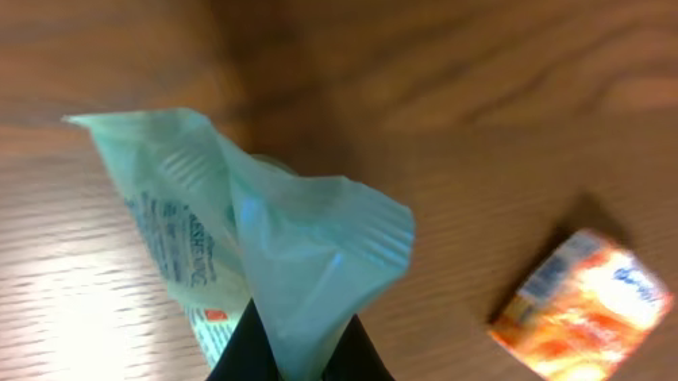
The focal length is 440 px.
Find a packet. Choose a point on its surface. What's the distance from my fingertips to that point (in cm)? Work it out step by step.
Where the fingertips would meet: at (292, 326), depth: about 9.5 cm
Packet: at (589, 304), depth: about 21.1 cm
Ahead = object depth - fingertip depth = 21.1 - 9.5 = 11.6 cm
Right of the fingertips: about 14.4 cm
Down from the fingertips: about 3.3 cm
Straight-line distance = sqrt(ahead^2 + right^2 + down^2) = sqrt(11.6^2 + 14.4^2 + 3.3^2) = 18.8 cm
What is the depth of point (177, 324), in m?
0.199
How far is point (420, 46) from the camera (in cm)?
19.5
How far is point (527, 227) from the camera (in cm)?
22.8
